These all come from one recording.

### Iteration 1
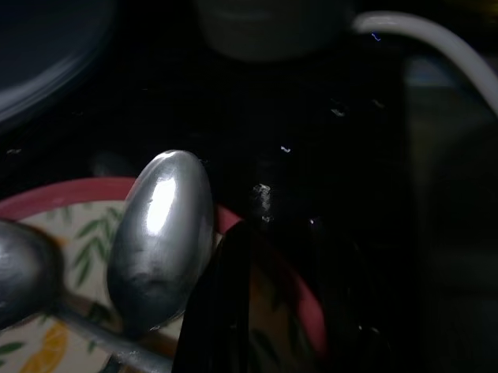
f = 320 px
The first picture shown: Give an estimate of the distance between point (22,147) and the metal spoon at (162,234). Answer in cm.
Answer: Approximately 14.7 centimetres
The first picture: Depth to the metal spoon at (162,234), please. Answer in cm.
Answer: Approximately 11.8 centimetres

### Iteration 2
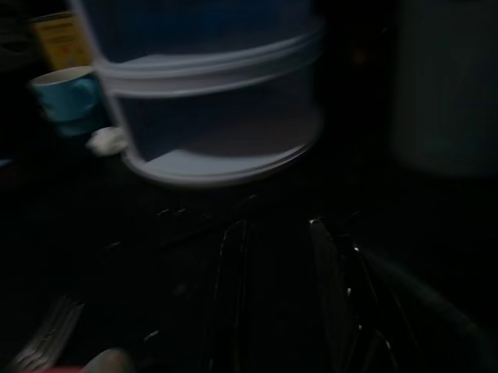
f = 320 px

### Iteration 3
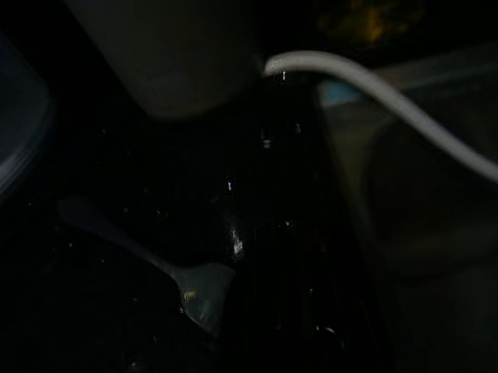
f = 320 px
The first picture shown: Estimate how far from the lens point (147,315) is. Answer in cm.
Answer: Approximately 11.6 centimetres

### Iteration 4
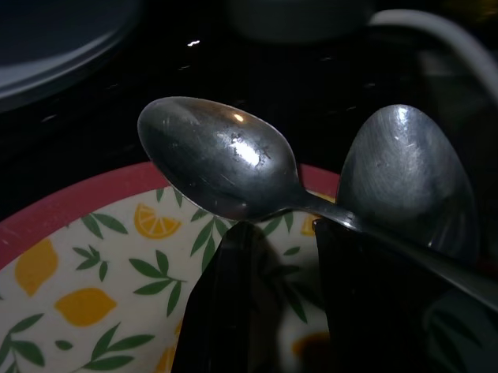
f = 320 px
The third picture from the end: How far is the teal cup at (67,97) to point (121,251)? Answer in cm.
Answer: Approximately 27.2 centimetres

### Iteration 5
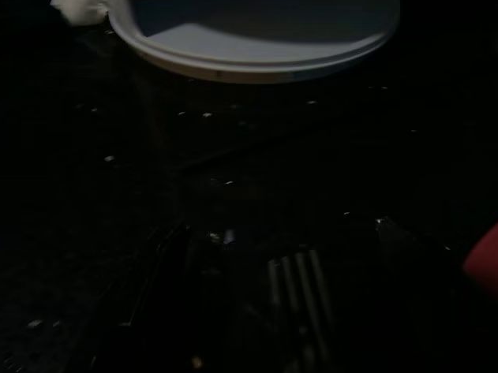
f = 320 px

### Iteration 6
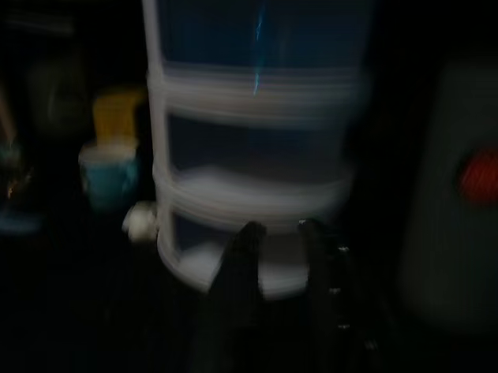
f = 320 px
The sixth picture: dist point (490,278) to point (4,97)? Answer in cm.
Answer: Approximately 67.6 centimetres
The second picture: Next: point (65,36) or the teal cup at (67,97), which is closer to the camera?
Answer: The teal cup at (67,97)
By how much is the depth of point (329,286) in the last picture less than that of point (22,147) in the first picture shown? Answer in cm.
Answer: 12.4 centimetres
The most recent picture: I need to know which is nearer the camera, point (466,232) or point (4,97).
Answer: Point (466,232)
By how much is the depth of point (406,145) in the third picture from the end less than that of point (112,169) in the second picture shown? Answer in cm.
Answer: 26.3 centimetres
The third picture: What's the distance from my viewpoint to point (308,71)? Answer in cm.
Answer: Approximately 23.3 centimetres
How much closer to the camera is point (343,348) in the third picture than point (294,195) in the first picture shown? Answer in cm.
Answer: 10.2 centimetres
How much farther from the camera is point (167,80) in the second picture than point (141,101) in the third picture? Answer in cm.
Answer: 6.7 centimetres
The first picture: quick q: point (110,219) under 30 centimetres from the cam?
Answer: Yes
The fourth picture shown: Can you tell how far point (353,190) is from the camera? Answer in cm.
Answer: Approximately 11.6 centimetres
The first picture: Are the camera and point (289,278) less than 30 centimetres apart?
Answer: Yes
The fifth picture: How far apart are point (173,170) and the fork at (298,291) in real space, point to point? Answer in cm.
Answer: Approximately 8.3 centimetres
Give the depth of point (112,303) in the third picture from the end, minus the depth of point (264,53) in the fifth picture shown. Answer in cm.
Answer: -9.2 centimetres
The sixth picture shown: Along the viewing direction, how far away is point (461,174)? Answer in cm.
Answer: Approximately 27.7 centimetres
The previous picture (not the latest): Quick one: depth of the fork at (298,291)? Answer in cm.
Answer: Approximately 10.4 centimetres
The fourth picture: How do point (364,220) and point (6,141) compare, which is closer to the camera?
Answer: Point (364,220)
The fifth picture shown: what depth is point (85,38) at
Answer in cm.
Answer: Approximately 23.9 centimetres
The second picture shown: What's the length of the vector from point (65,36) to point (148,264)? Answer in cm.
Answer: Approximately 43.9 centimetres
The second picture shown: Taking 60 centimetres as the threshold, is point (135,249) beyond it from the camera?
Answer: No
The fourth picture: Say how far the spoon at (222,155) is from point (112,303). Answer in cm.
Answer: Approximately 6.6 centimetres
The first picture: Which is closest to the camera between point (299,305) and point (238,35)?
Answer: Point (299,305)
